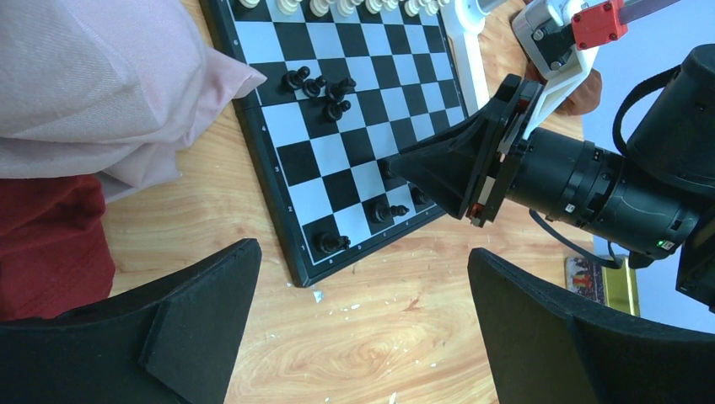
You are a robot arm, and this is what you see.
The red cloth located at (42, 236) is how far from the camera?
It's about 0.160 meters away.
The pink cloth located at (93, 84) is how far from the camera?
It's about 0.102 meters away.
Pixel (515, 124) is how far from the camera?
It's about 0.229 meters away.
